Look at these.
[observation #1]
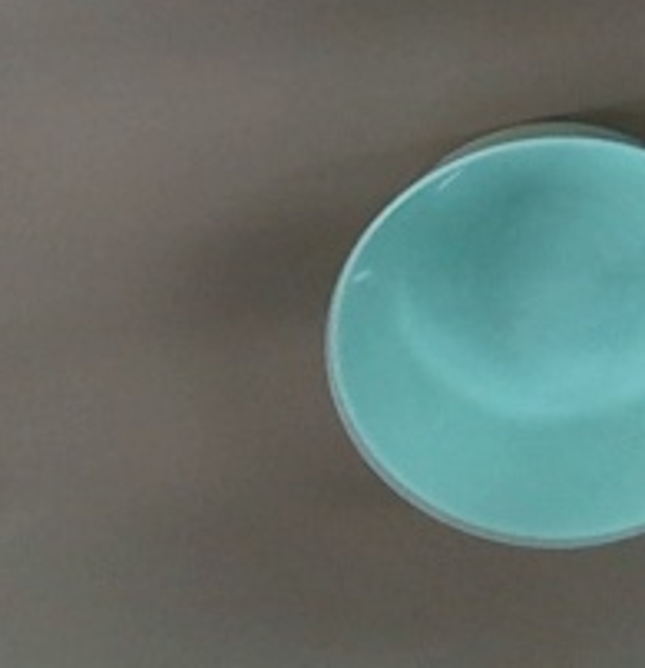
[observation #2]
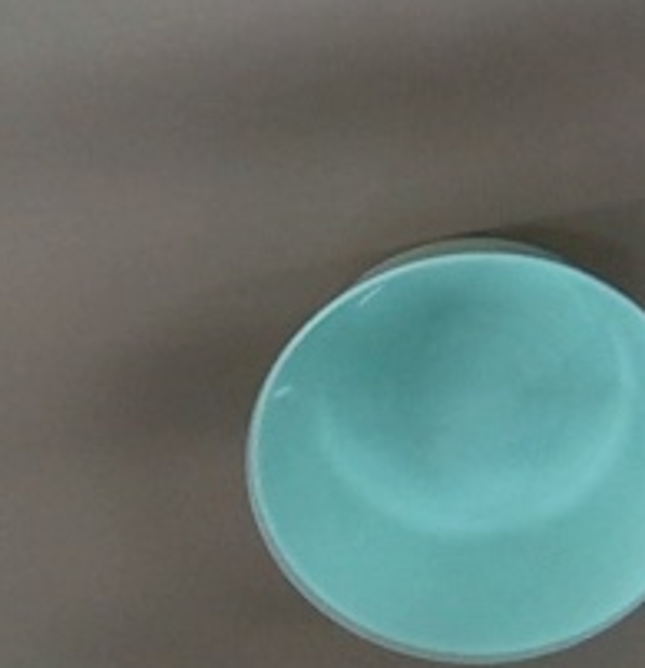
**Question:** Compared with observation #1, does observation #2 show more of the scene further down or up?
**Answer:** up

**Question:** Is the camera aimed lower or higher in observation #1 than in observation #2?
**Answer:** lower

